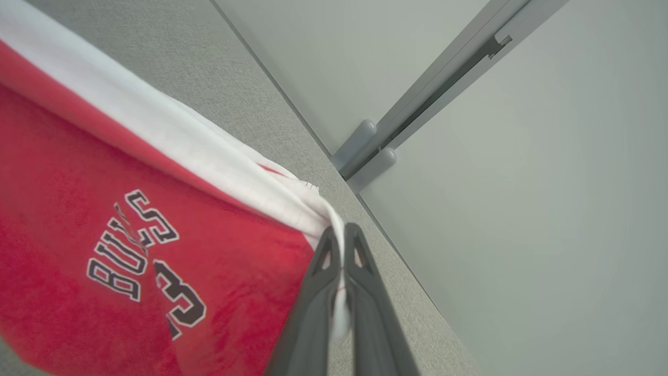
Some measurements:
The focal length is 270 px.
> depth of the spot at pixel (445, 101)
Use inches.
18.3
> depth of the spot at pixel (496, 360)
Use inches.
22.5
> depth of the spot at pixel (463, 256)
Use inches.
21.4
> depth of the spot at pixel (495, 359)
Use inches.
22.5
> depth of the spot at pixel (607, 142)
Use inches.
13.4
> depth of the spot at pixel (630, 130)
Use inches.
12.6
